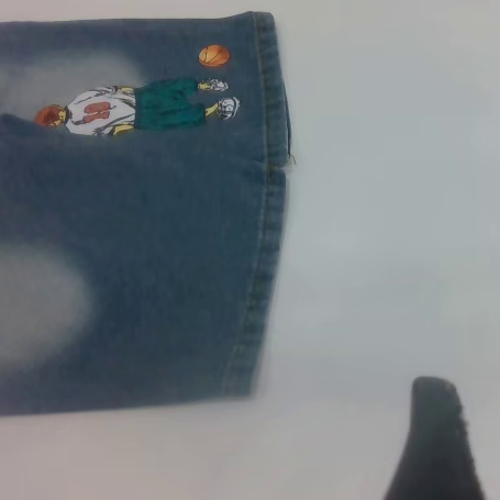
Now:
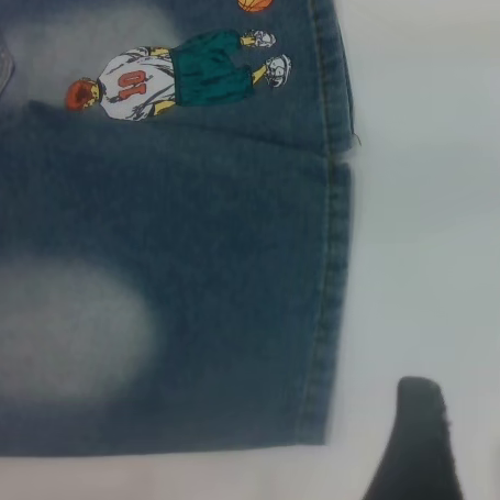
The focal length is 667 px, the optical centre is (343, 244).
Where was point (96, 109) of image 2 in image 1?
[60, 128]
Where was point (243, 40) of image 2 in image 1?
[200, 85]
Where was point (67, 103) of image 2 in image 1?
[35, 122]
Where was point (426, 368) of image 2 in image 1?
[347, 335]
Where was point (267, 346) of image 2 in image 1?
[199, 315]
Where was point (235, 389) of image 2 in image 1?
[165, 352]
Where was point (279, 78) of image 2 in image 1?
[229, 113]
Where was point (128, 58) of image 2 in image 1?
[96, 93]
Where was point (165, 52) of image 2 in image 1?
[130, 90]
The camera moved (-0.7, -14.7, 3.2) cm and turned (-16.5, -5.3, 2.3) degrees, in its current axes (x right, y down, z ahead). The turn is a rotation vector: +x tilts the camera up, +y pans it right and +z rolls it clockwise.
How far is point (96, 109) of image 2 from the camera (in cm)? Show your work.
Match in image 1: (60, 128)
Lens distortion: small
With the camera's turn undone = (60, 128) rotated by (16.5, 5.3, -2.3) degrees = (99, -67)
Parallax in y = -67 − 109 = -176 px
Pixels from centre = -67 − 244 = -311 px
Depth = (focal length × move down − pixels from centre × move ahead) ÷ parallax = (667 × (-14.7) − (-311) × 3.2) ÷ (-176) = (-9804.9 − (-995.2)) ÷ (-176) = -8809.7 ÷ (-176) = 50.1 cm
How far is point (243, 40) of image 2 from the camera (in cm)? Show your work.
Match in image 1: (200, 85)
Lens distortion: small
With the camera's turn undone = (200, 85) rotated by (16.5, 5.3, -2.3) degrees = (240, -129)
Parallax in y = -129 − 40 = -169 px
Pixels from centre = -129 − 244 = -373 px
Depth = (focal length × move down − pixels from centre × move ahead) ÷ parallax = (667 × (-14.7) − (-373) × 3.2) ÷ (-169) = (-9804.9 − (-1193.6)) ÷ (-169) = -8611.3 ÷ (-169) = 51.0 cm
